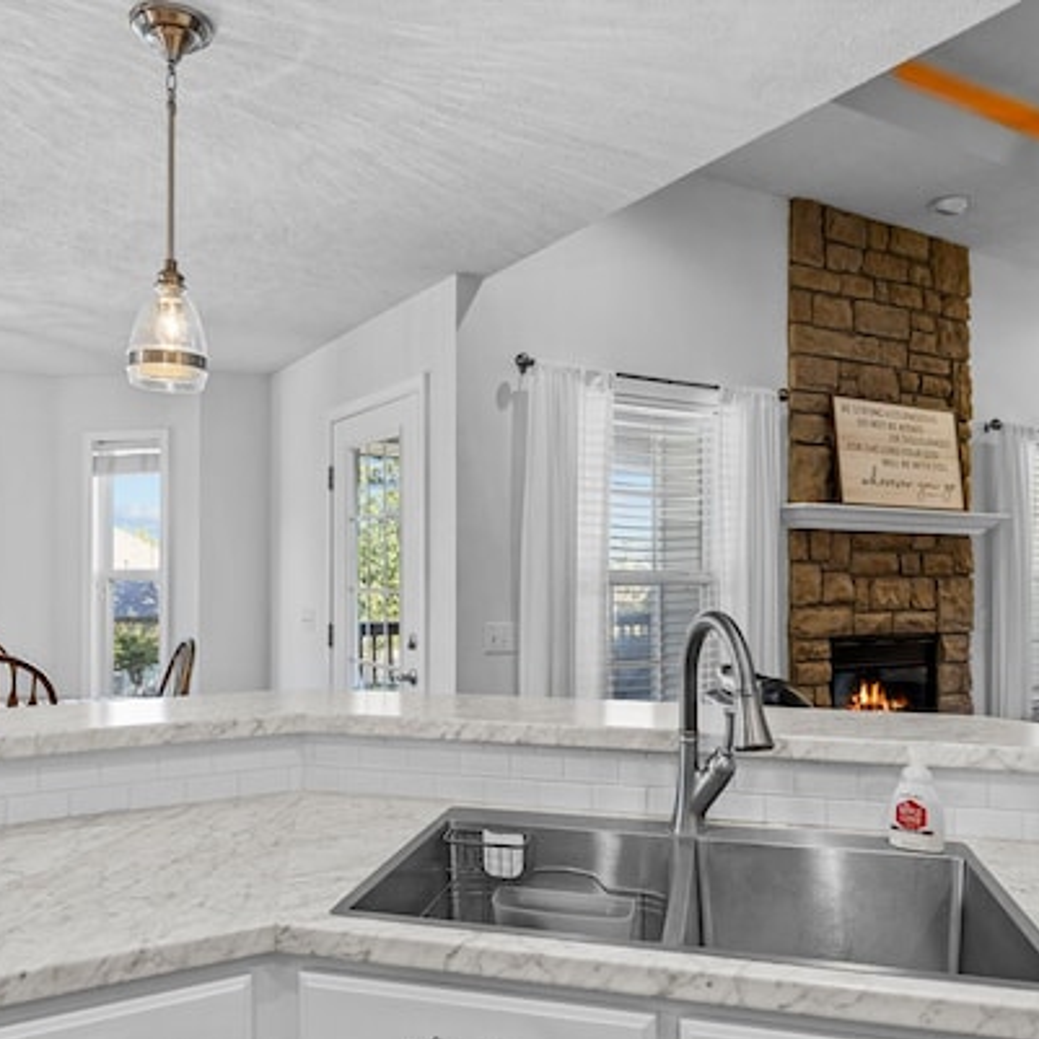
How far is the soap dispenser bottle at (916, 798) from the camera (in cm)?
152.6
